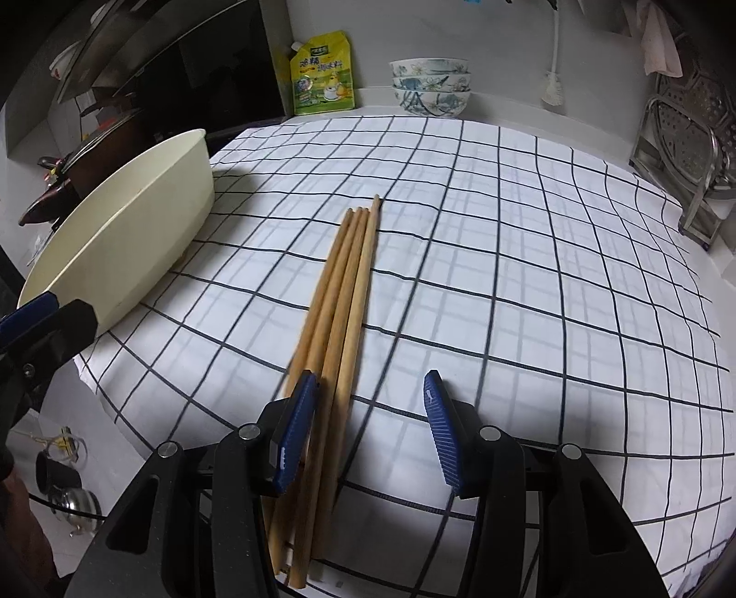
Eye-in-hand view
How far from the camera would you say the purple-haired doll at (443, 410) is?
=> I can't find the purple-haired doll in this picture.
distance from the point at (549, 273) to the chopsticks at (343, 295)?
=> Roughly 5.4 in.
